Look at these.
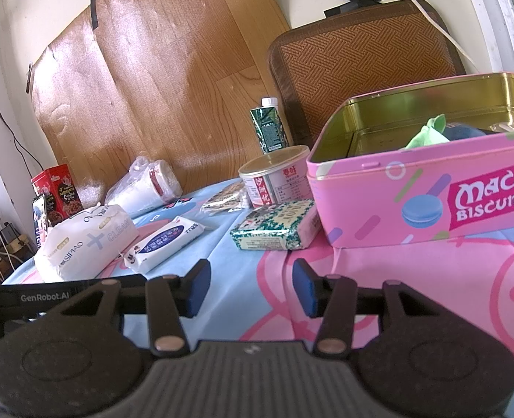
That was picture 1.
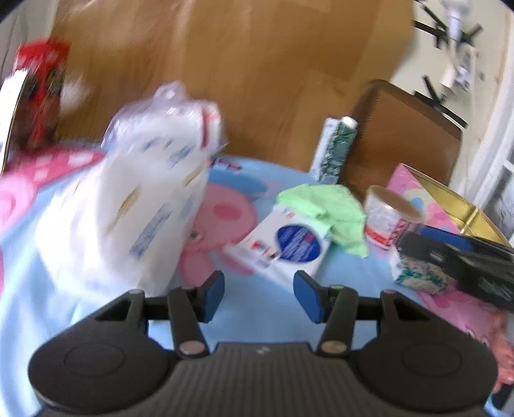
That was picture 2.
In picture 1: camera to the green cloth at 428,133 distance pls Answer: 8.4 inches
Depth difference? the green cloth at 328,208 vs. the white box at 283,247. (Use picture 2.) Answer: 2.7 inches
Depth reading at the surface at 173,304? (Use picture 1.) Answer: 3.0 inches
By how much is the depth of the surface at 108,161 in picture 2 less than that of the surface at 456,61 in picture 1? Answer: 9.7 inches
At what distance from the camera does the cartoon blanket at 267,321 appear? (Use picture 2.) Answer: 6.1 inches
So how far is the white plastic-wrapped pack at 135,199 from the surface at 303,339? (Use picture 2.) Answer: 5.6 inches
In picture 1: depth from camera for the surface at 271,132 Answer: 17.9 inches
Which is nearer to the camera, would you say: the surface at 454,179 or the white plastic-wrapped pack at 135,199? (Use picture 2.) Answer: the white plastic-wrapped pack at 135,199
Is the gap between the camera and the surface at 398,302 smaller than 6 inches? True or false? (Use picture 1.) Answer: true
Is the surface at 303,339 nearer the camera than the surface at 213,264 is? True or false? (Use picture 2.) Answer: true
